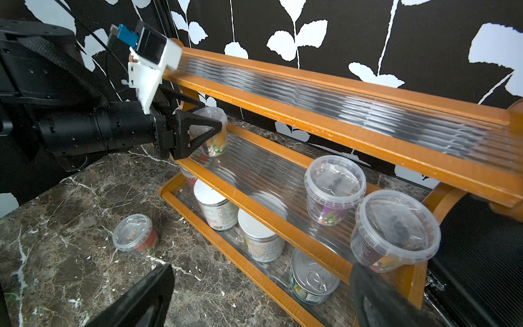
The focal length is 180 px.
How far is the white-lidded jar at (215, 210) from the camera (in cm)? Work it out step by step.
True span ≈ 11.1 cm
Opposite edges: (193, 193), (234, 225)
Apparent span = √((234 − 193)² + (225 − 193)²) = 52 px
Depth = focal length × true span / apparent span = 180 × 11.1 / 52 = 38.4 cm
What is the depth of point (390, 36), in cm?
35.2
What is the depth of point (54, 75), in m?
0.166
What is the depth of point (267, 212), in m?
0.263
